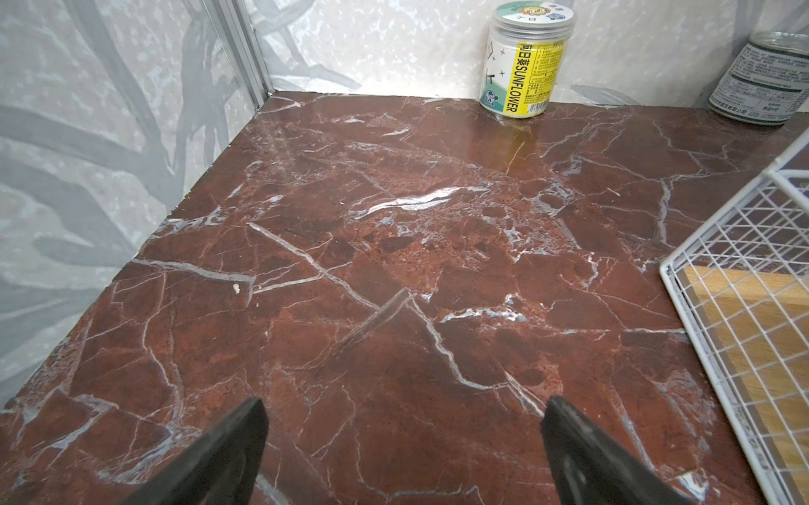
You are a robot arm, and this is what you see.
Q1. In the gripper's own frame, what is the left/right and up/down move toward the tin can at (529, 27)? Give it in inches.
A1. Right 4.8 inches, then up 5.7 inches.

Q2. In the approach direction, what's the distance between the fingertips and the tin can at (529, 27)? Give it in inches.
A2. 10.7 inches.

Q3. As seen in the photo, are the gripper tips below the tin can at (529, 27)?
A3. Yes.

